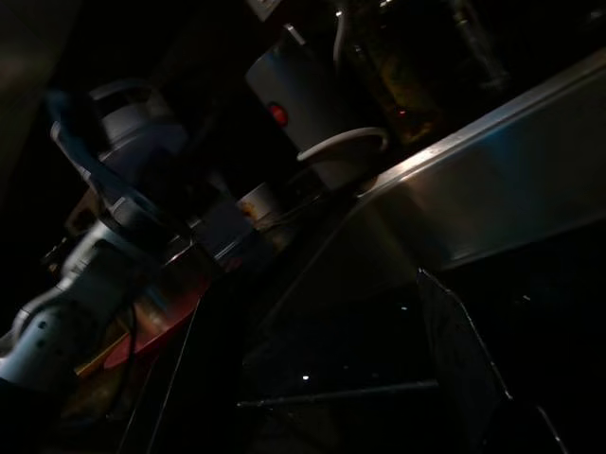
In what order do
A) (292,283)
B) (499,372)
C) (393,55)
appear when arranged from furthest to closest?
(393,55) → (292,283) → (499,372)

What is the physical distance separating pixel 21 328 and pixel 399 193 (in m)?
0.463

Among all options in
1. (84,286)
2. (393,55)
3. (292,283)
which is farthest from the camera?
(393,55)

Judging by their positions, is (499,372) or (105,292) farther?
(105,292)

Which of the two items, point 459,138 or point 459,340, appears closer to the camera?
point 459,340

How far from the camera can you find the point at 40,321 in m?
0.257

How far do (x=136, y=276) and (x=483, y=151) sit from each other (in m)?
0.430

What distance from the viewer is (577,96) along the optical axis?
16.50 inches

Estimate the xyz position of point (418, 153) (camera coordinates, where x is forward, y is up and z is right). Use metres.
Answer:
(0.546, 0.095, 0.167)

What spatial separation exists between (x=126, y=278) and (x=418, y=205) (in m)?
0.407

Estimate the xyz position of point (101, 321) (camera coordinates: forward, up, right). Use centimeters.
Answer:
(28.0, -7.4, -14.7)

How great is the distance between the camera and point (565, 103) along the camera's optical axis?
0.427 meters

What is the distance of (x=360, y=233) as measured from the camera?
57.2cm

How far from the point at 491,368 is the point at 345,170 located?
1.851 feet

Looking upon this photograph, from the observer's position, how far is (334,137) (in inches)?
21.76

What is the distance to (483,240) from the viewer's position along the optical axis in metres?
0.534

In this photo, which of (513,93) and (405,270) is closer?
(513,93)

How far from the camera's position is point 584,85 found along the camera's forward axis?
0.413 metres

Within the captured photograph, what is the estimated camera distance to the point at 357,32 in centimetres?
53.7

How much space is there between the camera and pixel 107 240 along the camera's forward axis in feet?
0.930

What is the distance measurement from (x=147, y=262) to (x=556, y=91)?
46.6cm

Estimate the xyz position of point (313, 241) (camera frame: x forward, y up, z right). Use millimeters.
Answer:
(536, -30, 17)

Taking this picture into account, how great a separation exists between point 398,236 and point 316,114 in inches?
9.02
